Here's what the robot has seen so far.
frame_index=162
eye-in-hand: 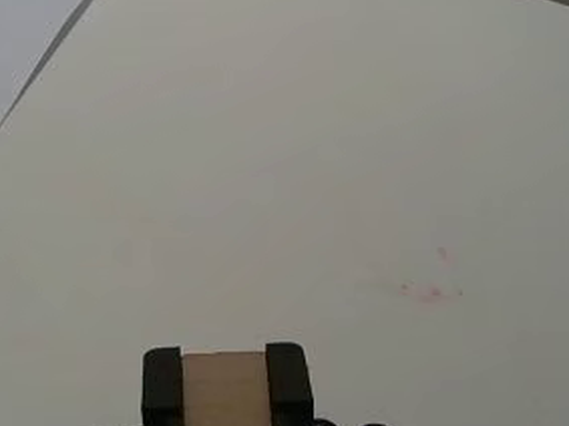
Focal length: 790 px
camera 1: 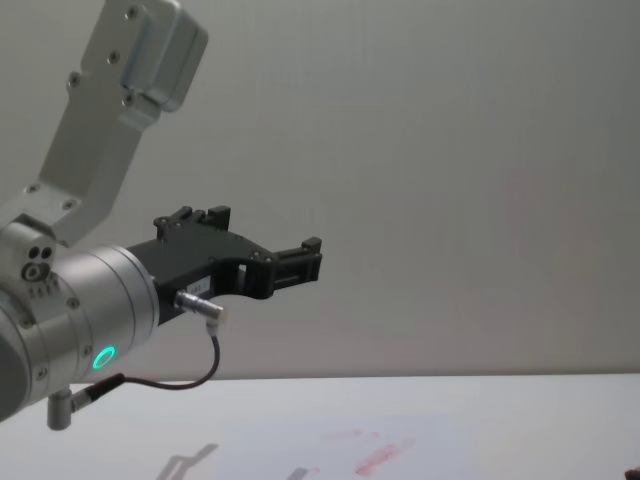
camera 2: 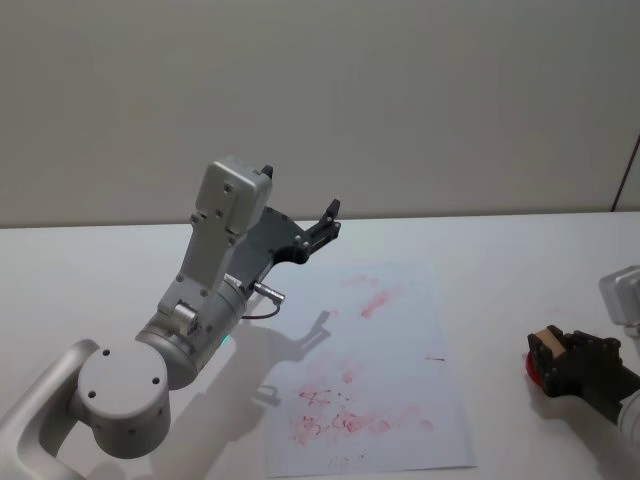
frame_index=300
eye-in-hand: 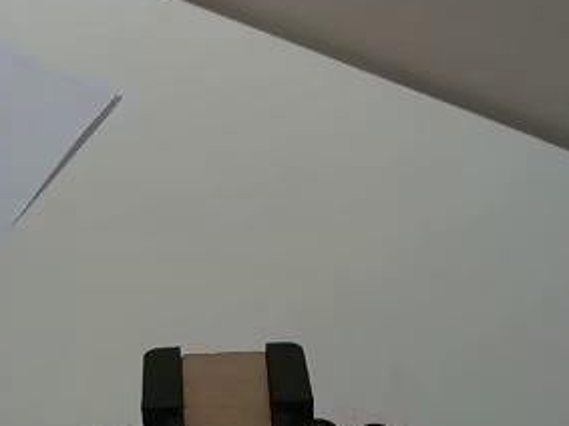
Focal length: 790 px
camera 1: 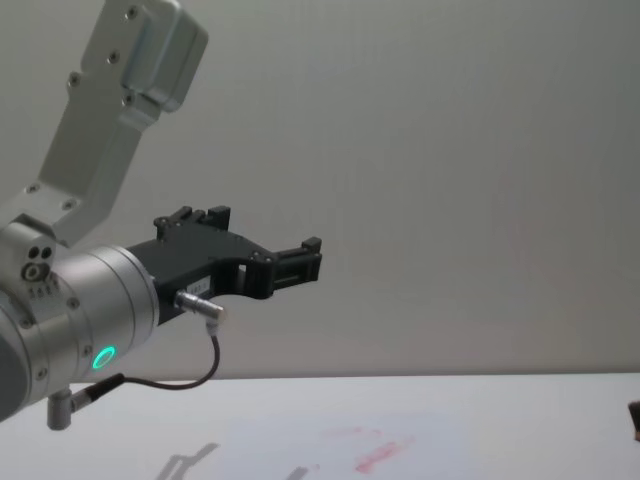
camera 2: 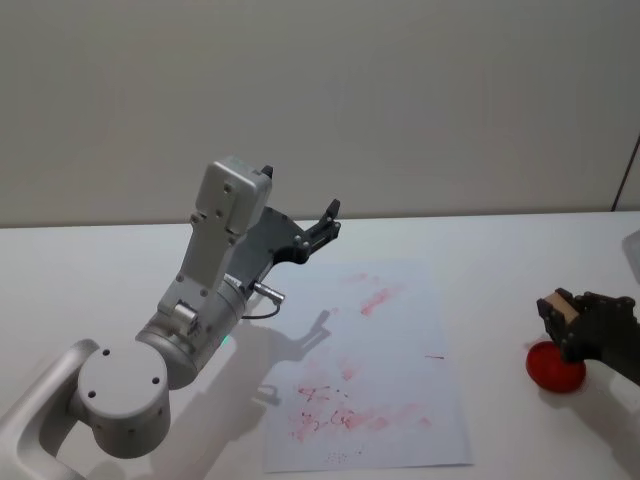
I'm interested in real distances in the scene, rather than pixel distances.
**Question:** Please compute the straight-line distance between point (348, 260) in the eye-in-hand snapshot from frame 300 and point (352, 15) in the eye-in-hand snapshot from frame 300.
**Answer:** 0.134 m.

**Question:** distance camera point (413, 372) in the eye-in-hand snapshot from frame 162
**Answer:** 0.227 m.

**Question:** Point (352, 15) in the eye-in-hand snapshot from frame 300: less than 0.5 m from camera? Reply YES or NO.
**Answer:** YES.

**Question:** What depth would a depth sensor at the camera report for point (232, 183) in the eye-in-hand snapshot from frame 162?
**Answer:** 0.261 m.

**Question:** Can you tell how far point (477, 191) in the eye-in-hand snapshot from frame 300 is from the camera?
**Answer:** 0.356 m.

